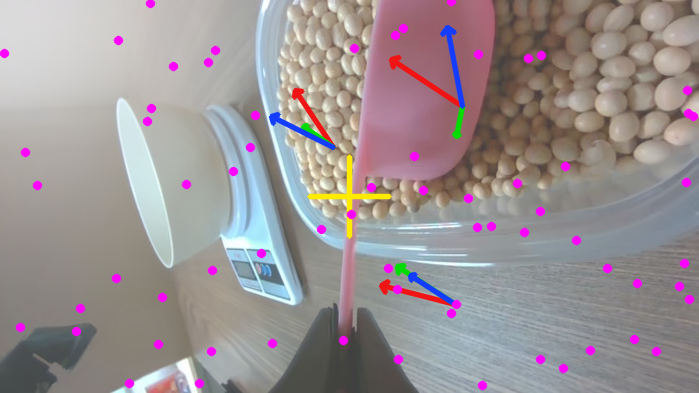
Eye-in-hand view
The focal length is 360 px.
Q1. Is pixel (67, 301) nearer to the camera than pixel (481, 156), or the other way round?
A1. pixel (481, 156)

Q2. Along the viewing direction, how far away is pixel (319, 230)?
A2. 15.7 cm

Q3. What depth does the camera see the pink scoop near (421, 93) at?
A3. 9.8 cm

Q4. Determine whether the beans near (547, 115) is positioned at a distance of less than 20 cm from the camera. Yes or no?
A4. yes

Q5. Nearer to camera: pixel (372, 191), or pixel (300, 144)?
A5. pixel (372, 191)

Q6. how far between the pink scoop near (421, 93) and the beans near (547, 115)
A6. 4.1 cm

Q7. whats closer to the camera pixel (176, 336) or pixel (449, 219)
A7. pixel (449, 219)

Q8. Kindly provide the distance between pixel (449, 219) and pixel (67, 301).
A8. 112.8 cm

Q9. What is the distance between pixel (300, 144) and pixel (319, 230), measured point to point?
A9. 3.9 cm

